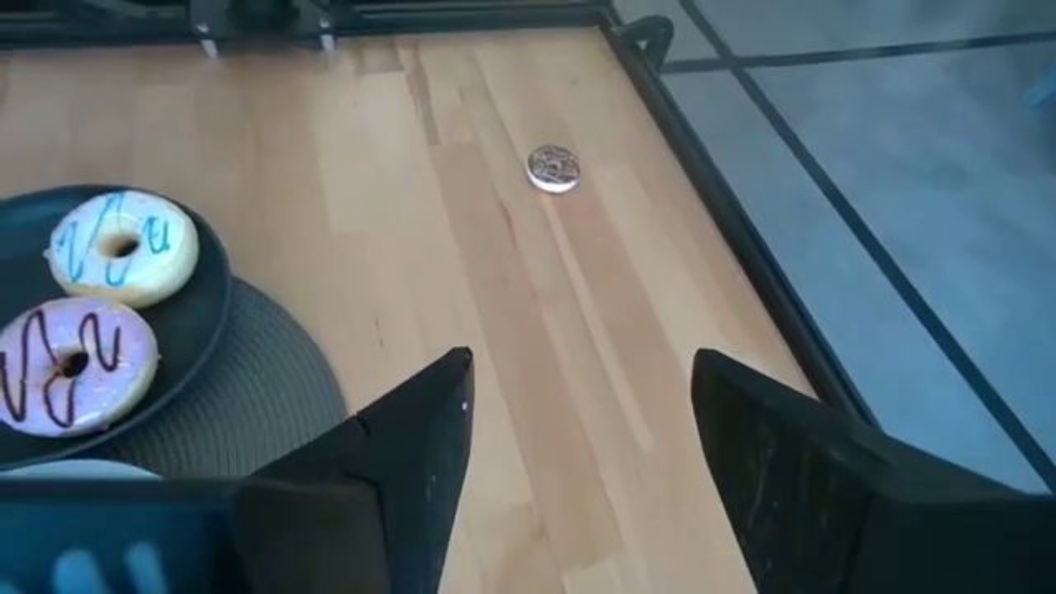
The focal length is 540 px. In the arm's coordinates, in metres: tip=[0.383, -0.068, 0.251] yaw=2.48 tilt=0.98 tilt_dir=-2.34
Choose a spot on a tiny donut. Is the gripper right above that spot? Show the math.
Tiny donut: pixel (551, 169)
Where the gripper would land: (476, 571)
Error right in the image ≈ 0.048 m
Error up in the image ≈ 0.329 m
Image right, in the arm's axes = (cos(yaw), sin(yaw)) = (cos(2.48), sin(2.48)) = (-0.789, 0.614)
Image up, in the arm's axes = (-sin(yaw), cos(yaw)) = (-0.614, -0.789)
Move = error right * image right + error up * image up = 0.048 * (-0.789, 0.614) + 0.329 * (-0.614, -0.789) = (-0.240, -0.230) m
Target = tip + move = (0.383, -0.068) + (-0.240, -0.230) = (0.143, -0.298) m
Distance to move = sqrt((-0.240)^2 + (-0.230)^2) = 0.332 m
Lined up (within 0.02 m)? 0.332 >= 0.02, so no
